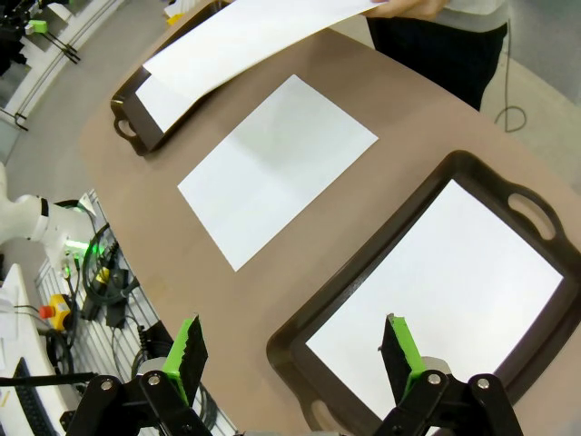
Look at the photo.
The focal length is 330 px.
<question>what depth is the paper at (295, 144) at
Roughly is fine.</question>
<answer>51 cm</answer>
